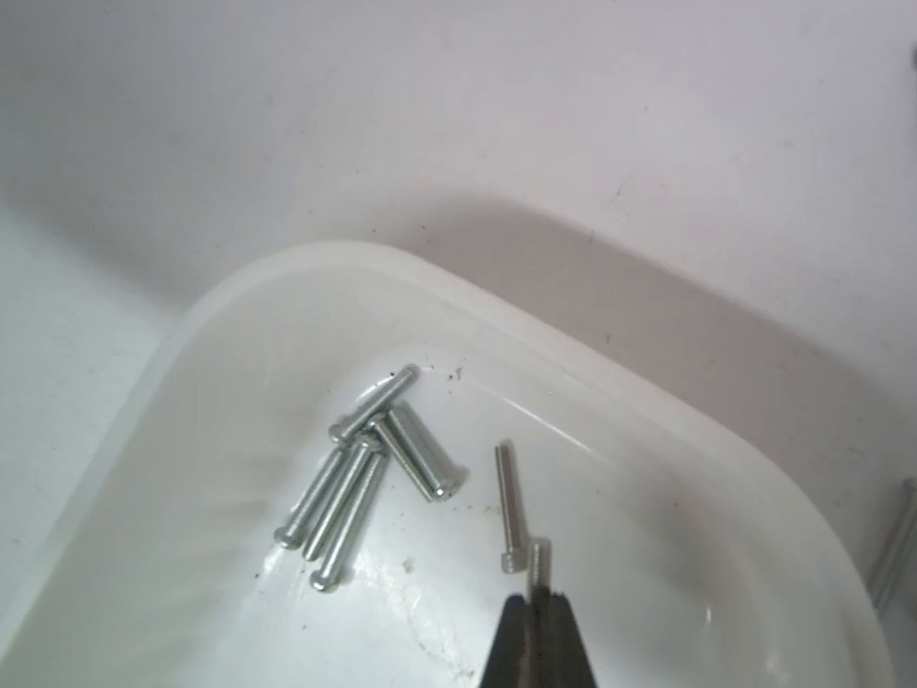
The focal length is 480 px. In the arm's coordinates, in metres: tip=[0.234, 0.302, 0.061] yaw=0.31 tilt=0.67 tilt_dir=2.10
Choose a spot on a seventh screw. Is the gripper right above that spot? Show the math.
Seventh screw: at (539, 559)
Spot straight below the gripper: (525, 623)
Offset right in the image ~ -0.004 m
Offset up in the image ~ 0.001 m
Image right, in the arm's axes = (cos(yaw), sin(yaw)) = (cos(0.31), sin(0.31)) = (0.952, 0.305)
Image up, in the arm's axes = (-sin(yaw), cos(yaw)) = (-0.305, 0.952)
Move = offset right * image right + offset up * image up = -0.004 * (0.952, 0.305) + 0.001 * (-0.305, 0.952) = (-0.004, 0.000) m
Target = tip + move = (0.234, 0.302) + (-0.004, 0.000) = (0.230, 0.302) m
Length of the move = sqrt((-0.004)**2 + 0.000**2) = 0.004 m
Lined up (within 0.02 m)? 0.004 < 0.02, so yes
